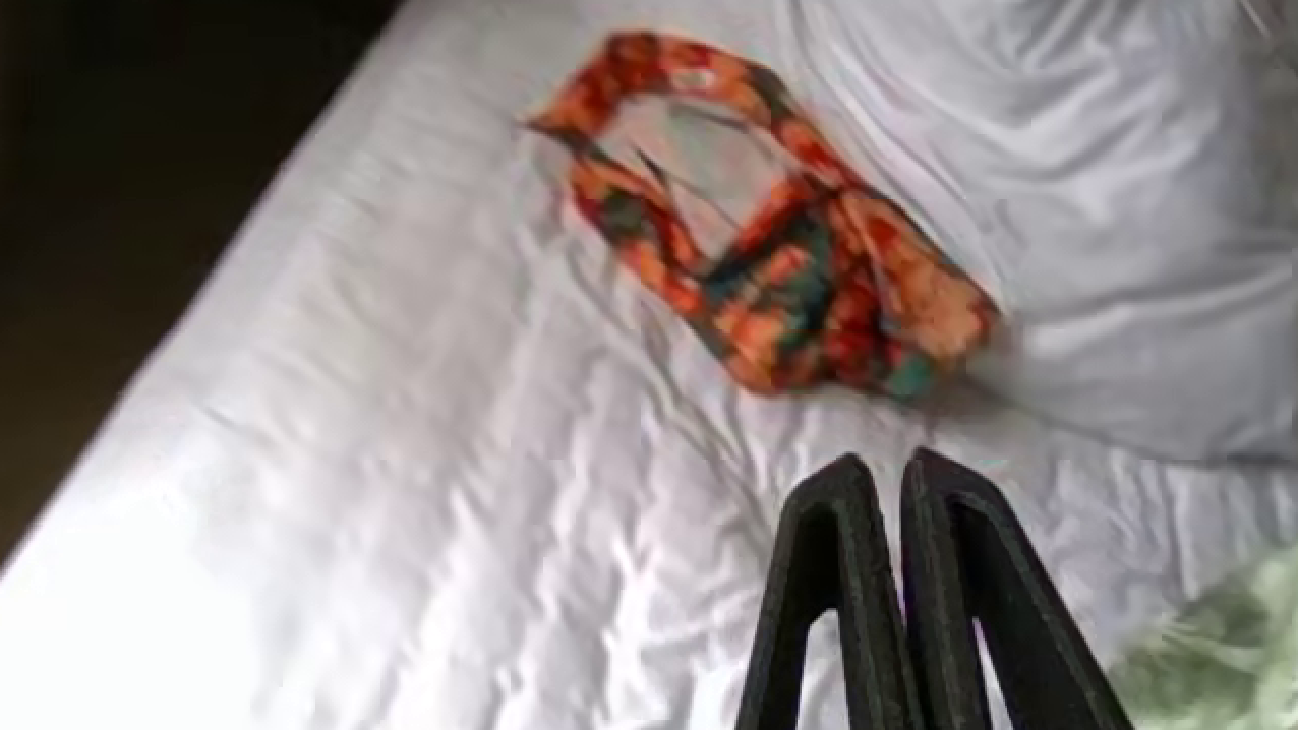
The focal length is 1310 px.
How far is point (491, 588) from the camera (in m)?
0.892
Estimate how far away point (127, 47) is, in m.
1.903
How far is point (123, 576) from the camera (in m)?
0.787
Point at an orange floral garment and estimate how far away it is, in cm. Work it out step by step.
Position in the image: (820, 299)
Edge pixels: (672, 310), (834, 154)
Apparent size = sqrt((834 - 672)**2 + (310 - 154)**2) = 225 px
Actual size ~ 20.3 cm
Distance from the camera = focal length * actual size / apparent size = 1310 * 20.3 / 225 = 118.2 cm
